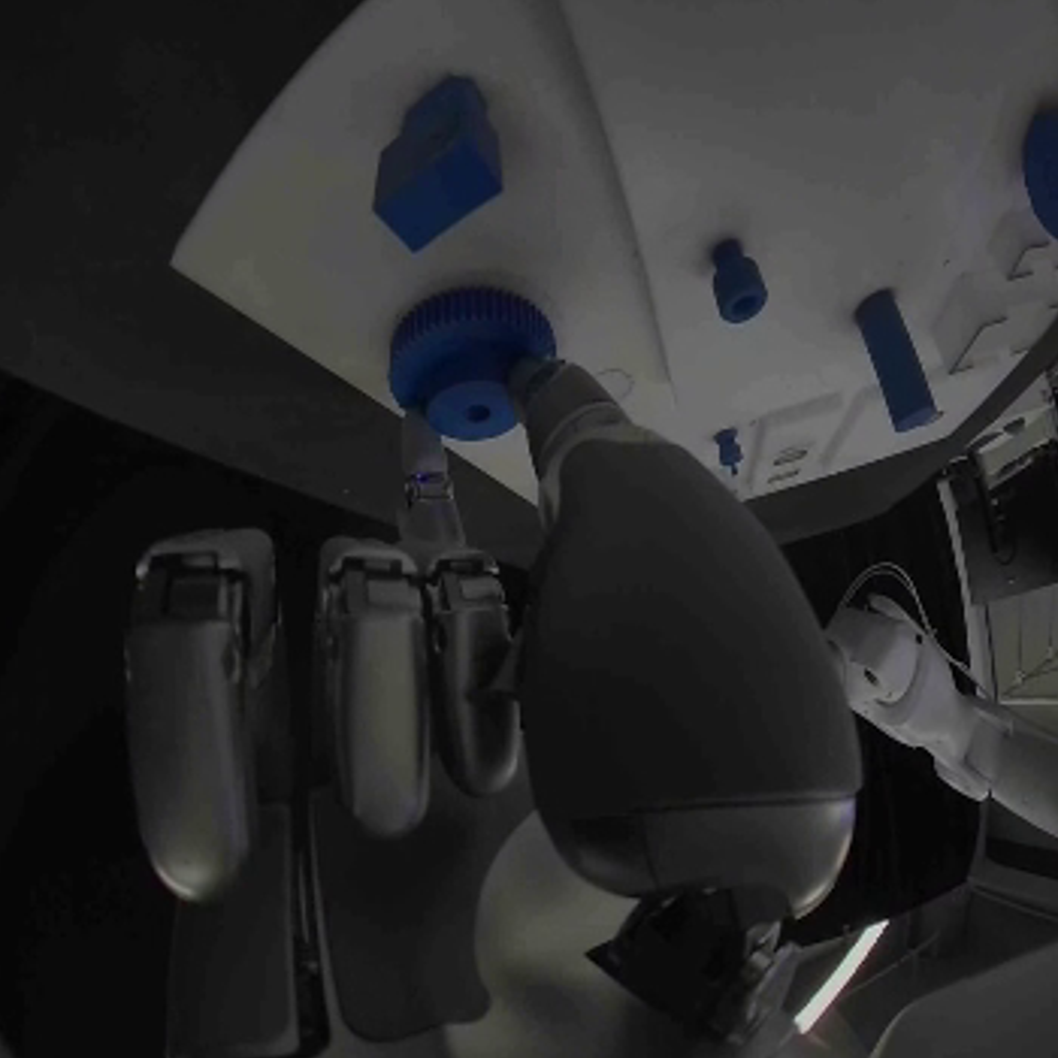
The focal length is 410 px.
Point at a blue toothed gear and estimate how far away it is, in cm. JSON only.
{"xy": [451, 358], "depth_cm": 12.2}
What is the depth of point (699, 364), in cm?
13.7
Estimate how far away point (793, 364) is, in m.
0.14
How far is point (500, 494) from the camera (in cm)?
27.9
